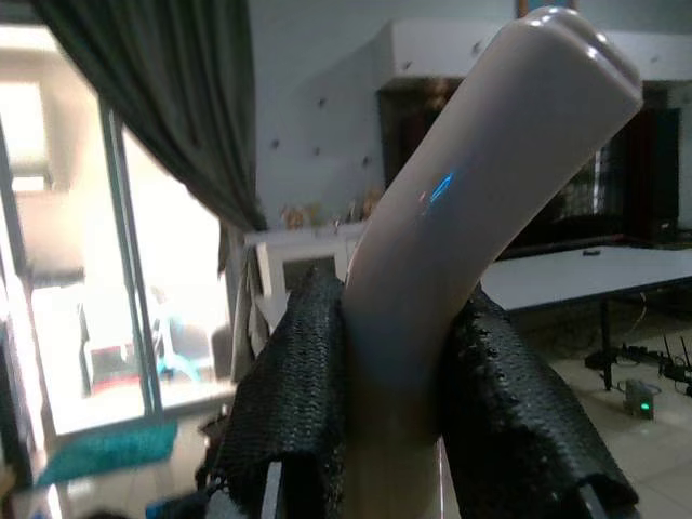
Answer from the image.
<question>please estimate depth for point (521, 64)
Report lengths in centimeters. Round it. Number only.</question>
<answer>6</answer>
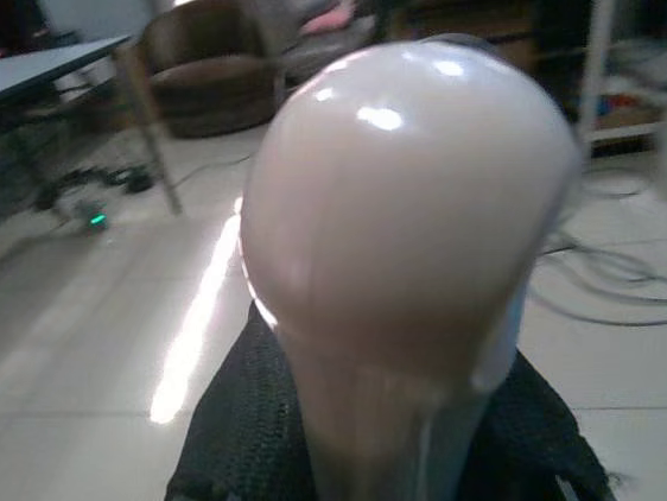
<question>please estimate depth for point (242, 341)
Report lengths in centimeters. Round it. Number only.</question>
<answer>7</answer>
